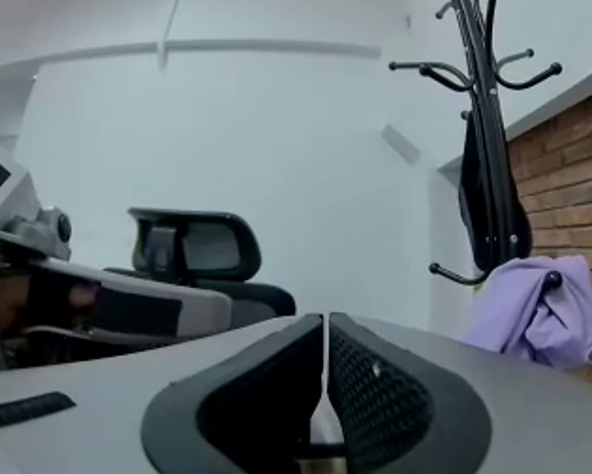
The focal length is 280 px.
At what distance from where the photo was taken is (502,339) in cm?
28.2

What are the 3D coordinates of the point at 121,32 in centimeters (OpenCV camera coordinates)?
(-110.5, -117.7, 130.7)

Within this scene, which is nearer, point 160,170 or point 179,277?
point 179,277

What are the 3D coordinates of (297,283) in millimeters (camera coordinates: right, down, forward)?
(8, 210, 1310)

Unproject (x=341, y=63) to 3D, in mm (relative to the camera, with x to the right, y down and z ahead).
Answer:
(237, -927, 1323)

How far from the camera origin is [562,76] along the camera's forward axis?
1.376ft

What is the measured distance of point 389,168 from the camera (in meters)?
1.317

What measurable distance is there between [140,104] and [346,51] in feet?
3.880

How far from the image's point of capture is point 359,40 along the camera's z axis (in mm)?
1273

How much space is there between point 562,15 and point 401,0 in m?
1.307

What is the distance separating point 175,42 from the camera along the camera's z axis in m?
1.300

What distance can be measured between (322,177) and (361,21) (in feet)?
3.118

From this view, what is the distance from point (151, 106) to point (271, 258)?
40.56 inches

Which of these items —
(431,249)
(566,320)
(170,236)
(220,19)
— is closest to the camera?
(566,320)

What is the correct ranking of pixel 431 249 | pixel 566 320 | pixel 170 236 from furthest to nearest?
pixel 431 249 > pixel 170 236 > pixel 566 320

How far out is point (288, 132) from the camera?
52.16 inches

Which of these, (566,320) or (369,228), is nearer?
(566,320)

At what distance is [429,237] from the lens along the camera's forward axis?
3.763 ft

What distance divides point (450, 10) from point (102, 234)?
6.395 ft

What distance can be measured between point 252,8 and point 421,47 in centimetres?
98.7

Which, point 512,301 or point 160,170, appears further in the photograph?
point 160,170

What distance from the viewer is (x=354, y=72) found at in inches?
52.03

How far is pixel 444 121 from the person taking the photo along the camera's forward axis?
3.370 feet
